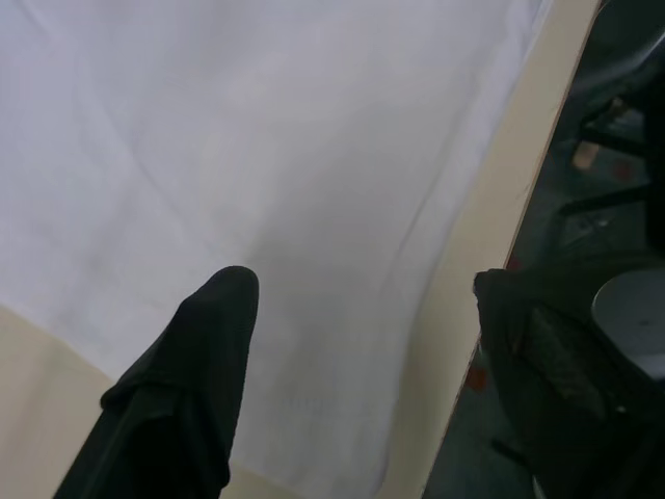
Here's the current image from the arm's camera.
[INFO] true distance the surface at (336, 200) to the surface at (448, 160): 5.0 centimetres.
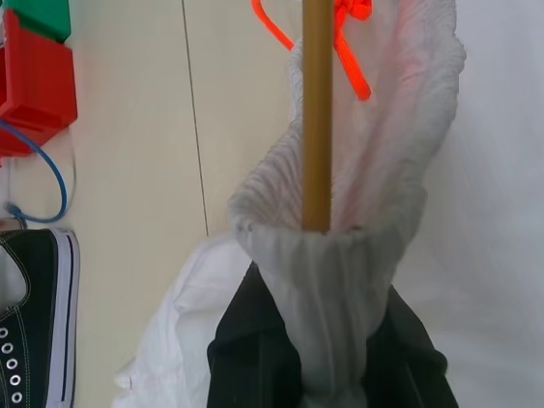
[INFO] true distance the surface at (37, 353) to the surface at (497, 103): 44.8 centimetres.
